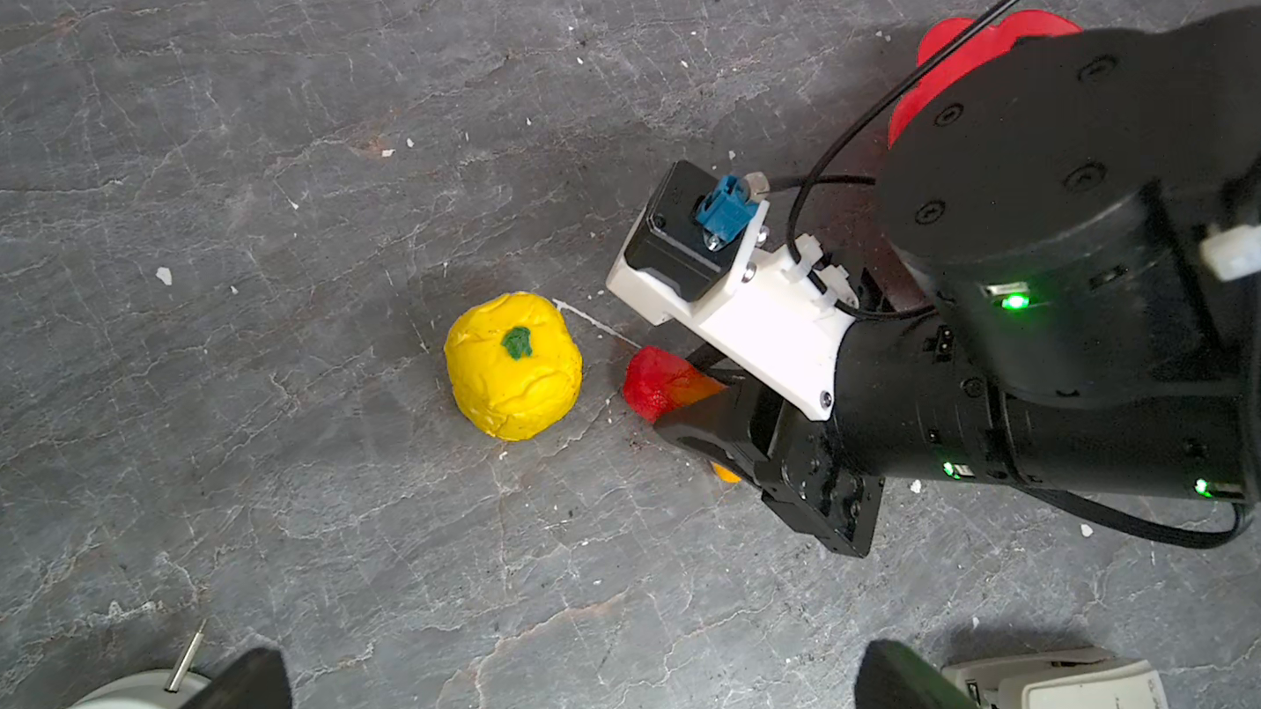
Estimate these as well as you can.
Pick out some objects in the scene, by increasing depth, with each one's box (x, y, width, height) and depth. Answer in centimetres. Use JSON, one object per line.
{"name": "white plastic device", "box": [607, 199, 250, 222], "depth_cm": 22.3}
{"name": "yellow pumpkin", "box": [445, 292, 137, 149], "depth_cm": 25.8}

